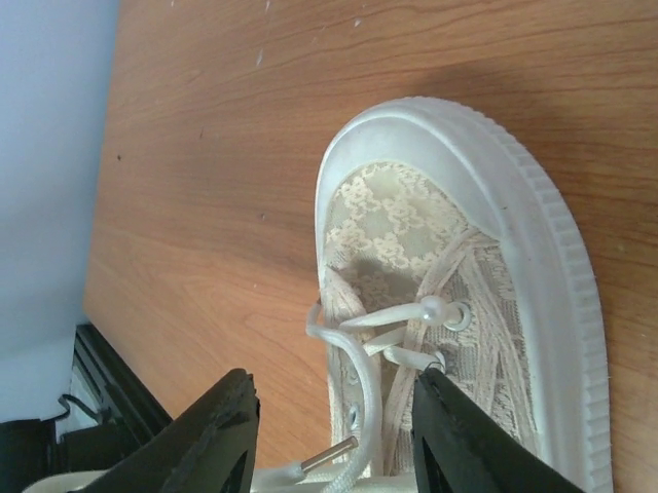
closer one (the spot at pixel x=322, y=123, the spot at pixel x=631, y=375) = spot at pixel x=631, y=375
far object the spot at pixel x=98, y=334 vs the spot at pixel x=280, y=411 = spot at pixel x=98, y=334
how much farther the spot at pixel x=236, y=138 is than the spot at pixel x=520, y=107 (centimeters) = 16.0
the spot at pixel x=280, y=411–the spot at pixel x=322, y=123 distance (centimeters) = 18.5
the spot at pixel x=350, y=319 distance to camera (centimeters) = 14.8
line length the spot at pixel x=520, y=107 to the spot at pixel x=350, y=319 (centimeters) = 10.9
